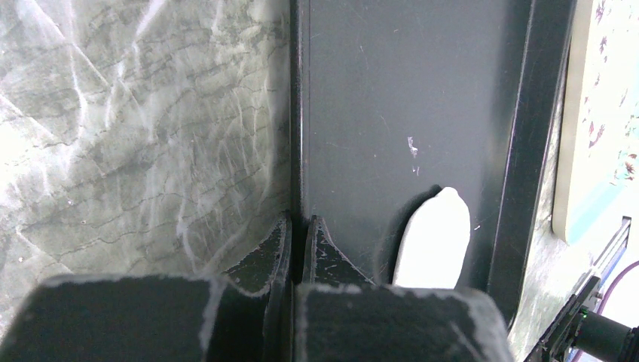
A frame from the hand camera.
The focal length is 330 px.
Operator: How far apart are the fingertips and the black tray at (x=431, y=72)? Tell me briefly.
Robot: 120 millimetres in a straight line.
